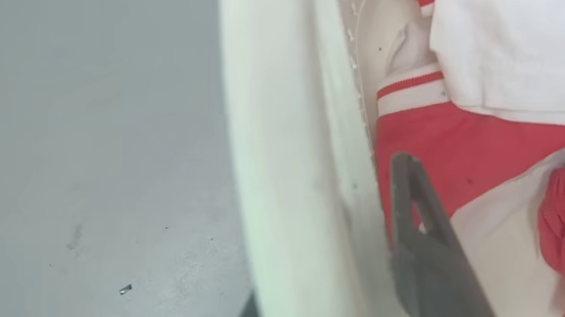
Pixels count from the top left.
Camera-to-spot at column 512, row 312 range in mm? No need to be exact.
220 millimeters

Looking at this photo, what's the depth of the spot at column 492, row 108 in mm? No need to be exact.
199 millimeters

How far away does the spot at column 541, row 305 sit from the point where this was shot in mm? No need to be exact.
217 millimeters

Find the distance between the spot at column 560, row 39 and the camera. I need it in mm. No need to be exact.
182 millimeters

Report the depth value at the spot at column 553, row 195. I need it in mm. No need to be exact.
203 millimeters

